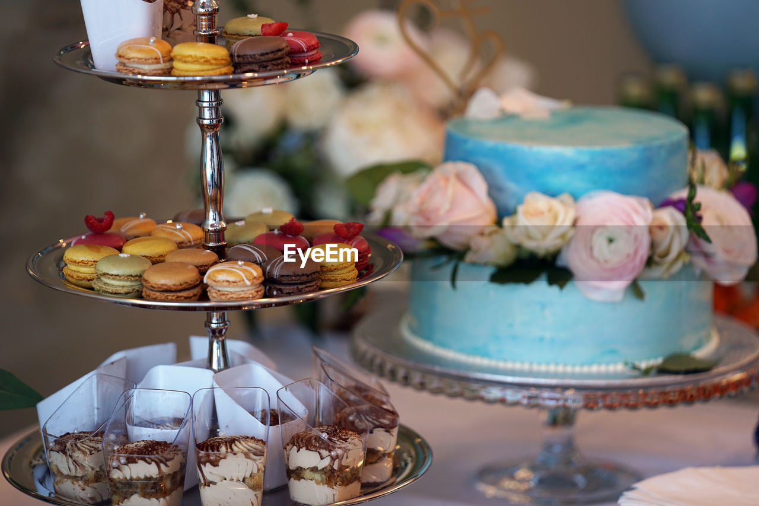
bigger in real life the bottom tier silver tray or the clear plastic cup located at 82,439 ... The bottom tier silver tray
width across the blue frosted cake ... 10.7 inches
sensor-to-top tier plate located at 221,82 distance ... 34.7 inches
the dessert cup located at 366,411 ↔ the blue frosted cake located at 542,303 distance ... 9.6 inches
